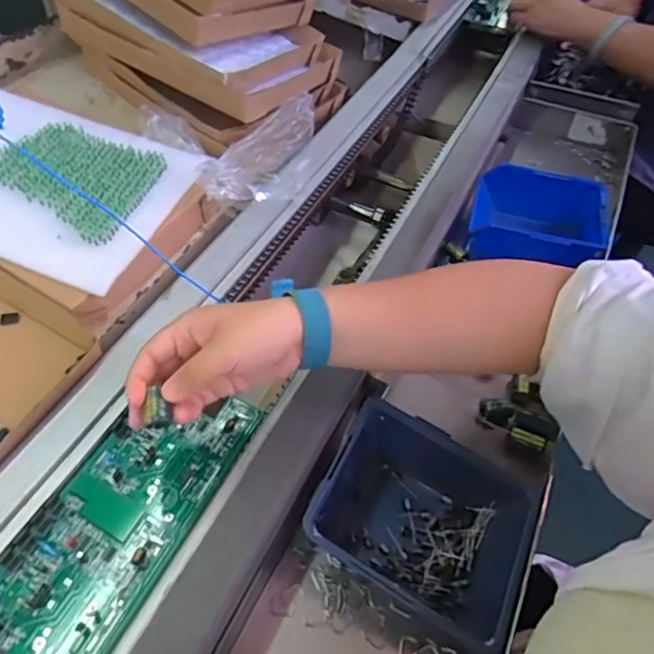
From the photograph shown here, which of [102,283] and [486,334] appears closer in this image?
[486,334]

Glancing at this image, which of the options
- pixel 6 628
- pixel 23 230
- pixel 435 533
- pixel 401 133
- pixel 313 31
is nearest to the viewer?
pixel 6 628

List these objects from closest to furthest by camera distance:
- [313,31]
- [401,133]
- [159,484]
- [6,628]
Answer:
[6,628]
[159,484]
[313,31]
[401,133]

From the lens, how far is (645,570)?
0.294m

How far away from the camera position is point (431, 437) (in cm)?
45.4

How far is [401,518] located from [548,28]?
2.635 feet

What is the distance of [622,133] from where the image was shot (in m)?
0.790

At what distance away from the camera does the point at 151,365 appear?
0.357 metres

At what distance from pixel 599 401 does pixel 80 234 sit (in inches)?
17.51

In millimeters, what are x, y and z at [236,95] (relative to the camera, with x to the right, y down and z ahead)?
(-101, -259, 594)

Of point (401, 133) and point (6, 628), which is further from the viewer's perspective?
point (401, 133)

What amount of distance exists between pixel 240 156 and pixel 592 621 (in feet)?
1.720

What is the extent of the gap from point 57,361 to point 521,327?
369 millimetres

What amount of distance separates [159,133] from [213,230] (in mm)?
134

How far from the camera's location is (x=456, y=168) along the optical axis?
0.659 meters

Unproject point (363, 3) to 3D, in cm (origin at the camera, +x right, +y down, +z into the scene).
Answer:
(6.4, -57.2, 95.1)

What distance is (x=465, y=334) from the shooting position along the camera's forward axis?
40.4 centimetres

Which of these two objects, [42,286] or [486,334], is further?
[42,286]

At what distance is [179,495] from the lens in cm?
40.9

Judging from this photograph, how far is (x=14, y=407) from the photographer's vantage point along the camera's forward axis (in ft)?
1.414

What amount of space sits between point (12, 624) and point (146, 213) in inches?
14.47

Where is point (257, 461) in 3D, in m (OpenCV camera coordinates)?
(-0.054, 0.099, 0.423)

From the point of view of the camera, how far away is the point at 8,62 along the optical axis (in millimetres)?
713
